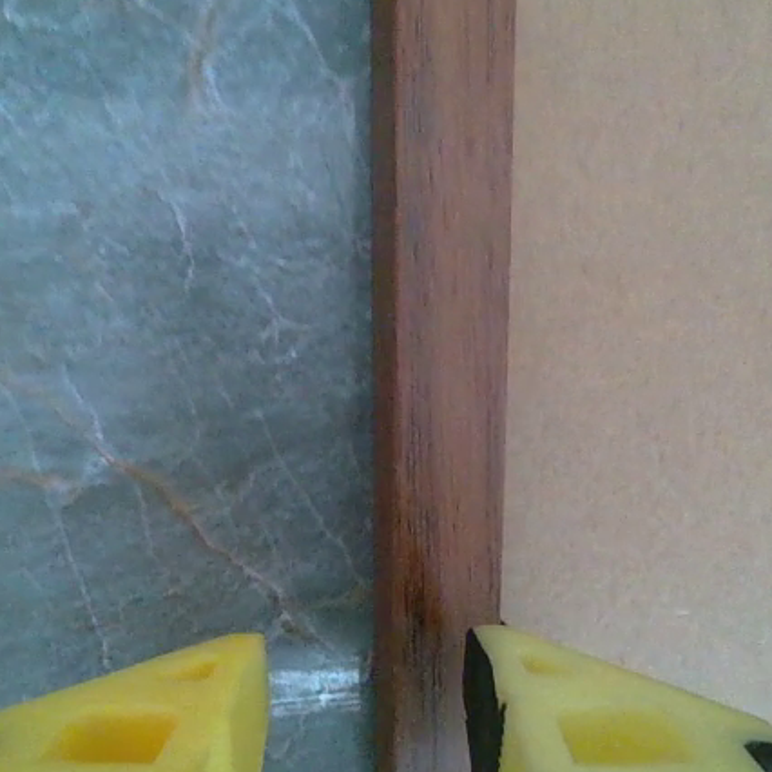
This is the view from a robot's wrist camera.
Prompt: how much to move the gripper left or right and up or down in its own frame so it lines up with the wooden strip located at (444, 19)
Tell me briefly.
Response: The gripper should go 9 millimetres right and 77 millimetres up.

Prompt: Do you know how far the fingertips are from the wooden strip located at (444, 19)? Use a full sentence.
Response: The distance separating the wooden strip from the fingertips is 83 millimetres.

